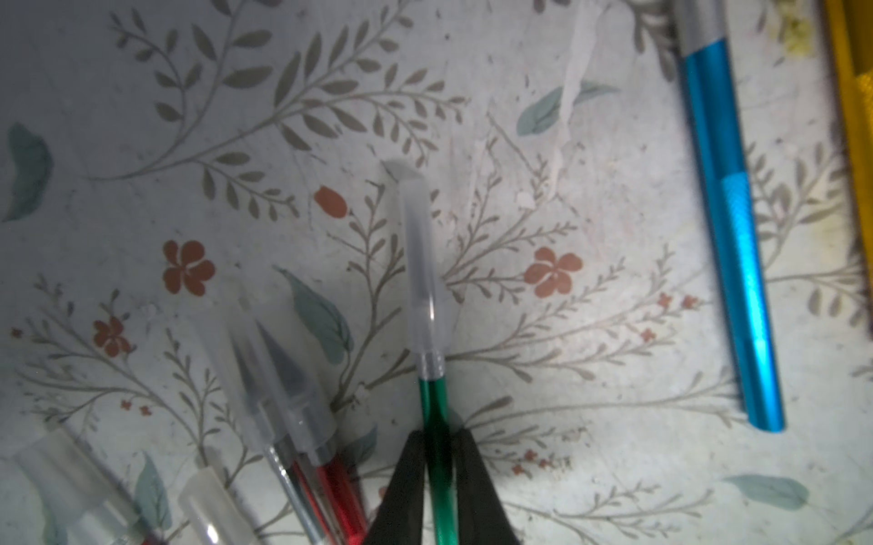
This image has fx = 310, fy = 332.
* **measured depth of the green carving knife at <432, 401> (centimeters):** 8.5
* **wrist frame vert delta from the gripper axis to the green carving knife at <432, 401> (centimeters; positive means up):** 2.0
* **the green carving knife at <432, 401> lateral offset from jaws (centimeters; positive means right):** -0.1
